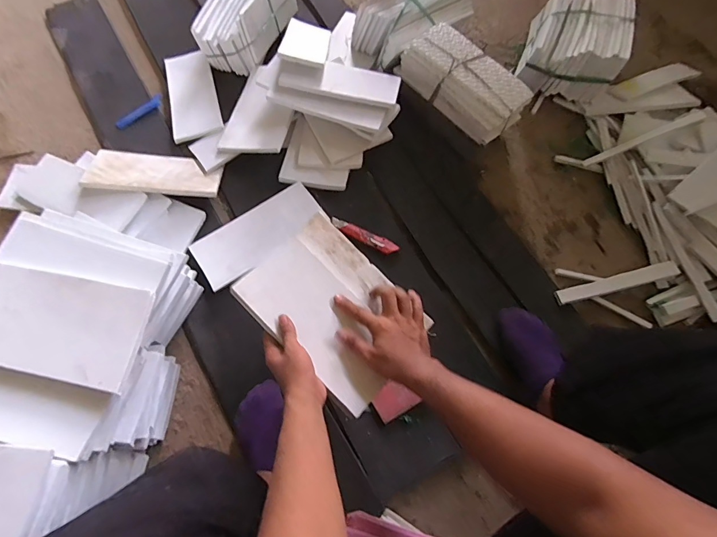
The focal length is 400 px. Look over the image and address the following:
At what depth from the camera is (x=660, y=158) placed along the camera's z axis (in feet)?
2.95

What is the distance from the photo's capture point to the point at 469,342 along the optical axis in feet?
2.65

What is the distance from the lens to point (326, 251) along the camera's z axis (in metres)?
0.67

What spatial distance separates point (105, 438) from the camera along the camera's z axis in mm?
528

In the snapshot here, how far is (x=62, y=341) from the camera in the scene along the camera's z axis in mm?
527

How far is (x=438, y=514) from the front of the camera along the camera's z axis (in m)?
0.70

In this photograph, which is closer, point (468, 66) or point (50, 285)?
point (50, 285)

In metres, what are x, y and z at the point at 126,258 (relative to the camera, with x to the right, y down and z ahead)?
(-0.346, -0.016, 0.573)

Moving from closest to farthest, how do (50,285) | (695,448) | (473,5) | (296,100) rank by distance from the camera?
1. (50,285)
2. (695,448)
3. (296,100)
4. (473,5)

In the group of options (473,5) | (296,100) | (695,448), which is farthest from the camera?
(473,5)

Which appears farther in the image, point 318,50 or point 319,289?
point 318,50

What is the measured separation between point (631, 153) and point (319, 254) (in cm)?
75.9

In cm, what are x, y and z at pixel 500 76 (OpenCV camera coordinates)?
(30.9, -42.2, 88.6)

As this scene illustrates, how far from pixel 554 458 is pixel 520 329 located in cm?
39.8

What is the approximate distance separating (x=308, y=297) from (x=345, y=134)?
0.46 metres

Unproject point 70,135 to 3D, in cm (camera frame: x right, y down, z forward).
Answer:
(-71.3, -33.0, 94.3)

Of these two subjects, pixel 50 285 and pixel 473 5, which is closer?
pixel 50 285

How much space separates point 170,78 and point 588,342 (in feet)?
3.71

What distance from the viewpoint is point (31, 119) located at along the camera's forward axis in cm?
95.5

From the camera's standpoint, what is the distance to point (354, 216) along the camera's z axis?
3.055 ft

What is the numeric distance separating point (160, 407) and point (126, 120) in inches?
27.91

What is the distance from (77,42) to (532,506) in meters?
1.39

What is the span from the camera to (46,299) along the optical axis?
543 millimetres
